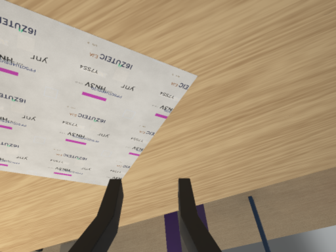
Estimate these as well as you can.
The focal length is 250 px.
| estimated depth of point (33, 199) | 498 mm |
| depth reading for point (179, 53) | 275 mm |
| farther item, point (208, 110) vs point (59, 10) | point (208, 110) |
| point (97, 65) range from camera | 277 mm |
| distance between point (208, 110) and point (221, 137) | 72 mm |
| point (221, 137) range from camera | 401 mm |
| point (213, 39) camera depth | 266 mm |
